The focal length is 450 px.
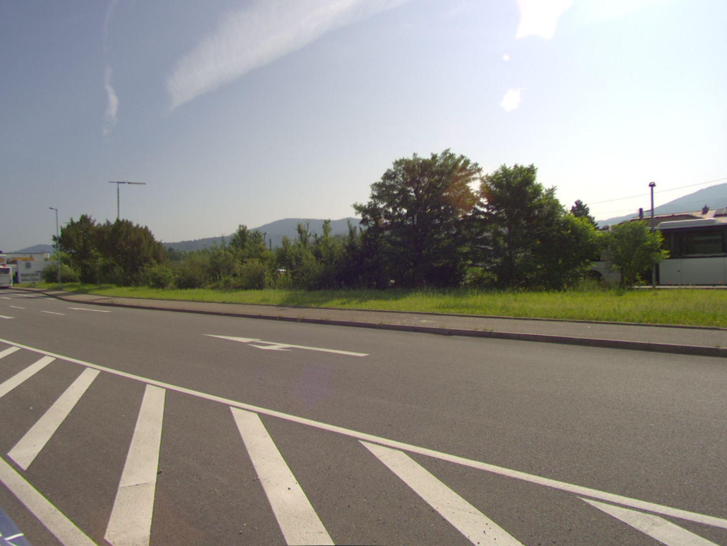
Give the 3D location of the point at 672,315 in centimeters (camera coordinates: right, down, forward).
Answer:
(705, 94, 1082)

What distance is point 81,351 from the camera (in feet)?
29.6

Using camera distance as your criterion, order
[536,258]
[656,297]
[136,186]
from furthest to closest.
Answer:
[136,186]
[536,258]
[656,297]

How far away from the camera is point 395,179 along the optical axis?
2247 centimetres

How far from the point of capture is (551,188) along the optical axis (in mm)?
22186

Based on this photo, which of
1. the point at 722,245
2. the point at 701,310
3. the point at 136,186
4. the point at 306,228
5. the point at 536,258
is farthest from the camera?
the point at 136,186

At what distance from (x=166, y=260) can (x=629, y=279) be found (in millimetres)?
34051

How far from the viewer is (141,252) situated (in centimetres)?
3594

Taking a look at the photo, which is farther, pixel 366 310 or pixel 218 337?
pixel 366 310

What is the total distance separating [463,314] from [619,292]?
7238 millimetres

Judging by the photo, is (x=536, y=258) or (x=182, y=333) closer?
(x=182, y=333)

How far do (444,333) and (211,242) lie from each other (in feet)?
82.1

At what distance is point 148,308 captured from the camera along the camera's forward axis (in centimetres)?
2067

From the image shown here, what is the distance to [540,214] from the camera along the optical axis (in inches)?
835

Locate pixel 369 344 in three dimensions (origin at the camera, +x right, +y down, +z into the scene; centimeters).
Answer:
(13, 149, 985)

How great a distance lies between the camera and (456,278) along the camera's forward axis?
2249 centimetres

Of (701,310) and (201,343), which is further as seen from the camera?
(701,310)

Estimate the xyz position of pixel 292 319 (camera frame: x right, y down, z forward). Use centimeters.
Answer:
(-225, 143, 1431)

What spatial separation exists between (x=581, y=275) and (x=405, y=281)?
7.90 metres

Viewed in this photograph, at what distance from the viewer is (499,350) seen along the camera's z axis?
882 centimetres

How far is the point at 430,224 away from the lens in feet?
70.0

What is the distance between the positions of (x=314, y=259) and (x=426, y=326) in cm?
1740

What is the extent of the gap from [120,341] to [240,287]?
57.8ft
